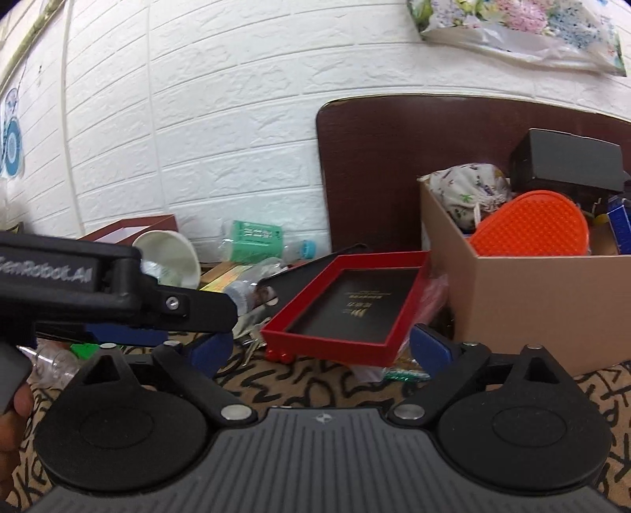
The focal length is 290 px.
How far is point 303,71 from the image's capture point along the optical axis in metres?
0.399

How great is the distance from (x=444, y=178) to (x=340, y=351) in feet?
0.695

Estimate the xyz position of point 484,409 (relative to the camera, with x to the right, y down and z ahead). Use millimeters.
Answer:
(34, 33, 50)

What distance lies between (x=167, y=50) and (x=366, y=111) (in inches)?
15.94

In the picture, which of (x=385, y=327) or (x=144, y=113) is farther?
(x=144, y=113)

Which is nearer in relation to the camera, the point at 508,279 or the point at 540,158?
the point at 508,279

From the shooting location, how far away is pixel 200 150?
47.2 centimetres

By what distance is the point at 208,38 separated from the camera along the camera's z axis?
389 millimetres

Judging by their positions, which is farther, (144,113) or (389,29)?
(144,113)

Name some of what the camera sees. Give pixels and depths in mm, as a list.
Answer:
- black insert (354, 307): 237 mm
- cardboard box (525, 304): 152 mm

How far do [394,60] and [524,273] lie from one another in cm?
38.6

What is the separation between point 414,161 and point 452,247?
0.817 feet

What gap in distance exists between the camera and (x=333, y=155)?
431 mm

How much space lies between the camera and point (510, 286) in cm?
15.0

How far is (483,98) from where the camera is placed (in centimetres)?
35.1

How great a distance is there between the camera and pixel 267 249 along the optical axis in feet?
1.415

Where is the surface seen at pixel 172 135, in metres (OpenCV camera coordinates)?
(-0.283, -0.225, 0.467)

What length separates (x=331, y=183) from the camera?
0.449m
